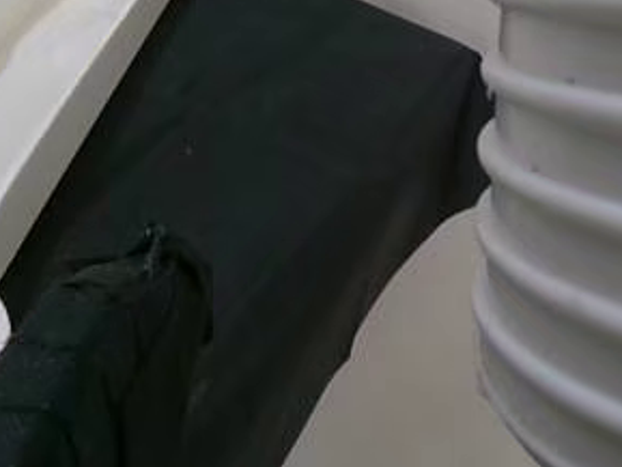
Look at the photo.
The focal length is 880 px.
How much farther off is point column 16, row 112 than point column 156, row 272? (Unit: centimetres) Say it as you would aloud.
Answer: twenty-seven centimetres
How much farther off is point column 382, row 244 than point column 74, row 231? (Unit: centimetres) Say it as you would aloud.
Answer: eight centimetres
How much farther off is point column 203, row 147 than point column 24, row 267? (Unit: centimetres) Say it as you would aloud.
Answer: eight centimetres
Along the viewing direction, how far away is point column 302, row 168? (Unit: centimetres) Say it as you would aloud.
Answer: thirty-nine centimetres
